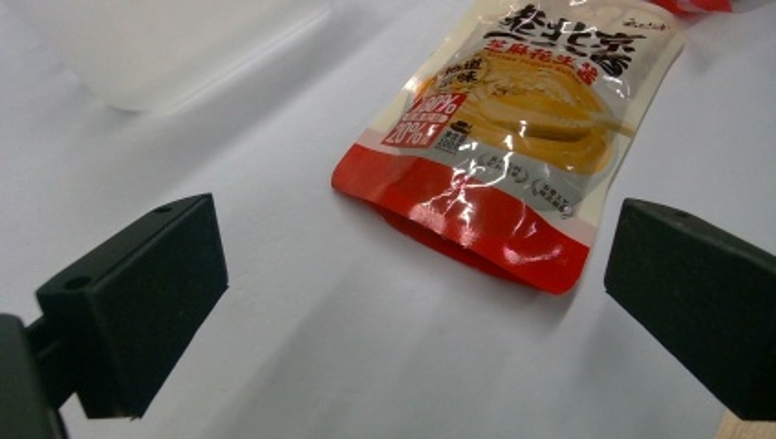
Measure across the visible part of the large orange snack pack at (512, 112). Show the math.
Real size ≈ 8.5 cm
Edge pixels: (418, 71), (619, 160)
Size in the image = √((619 - 418)² + (160 - 71)²) = 220 px
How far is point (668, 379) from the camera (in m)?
0.111
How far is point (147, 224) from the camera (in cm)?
7.4
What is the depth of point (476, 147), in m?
0.133
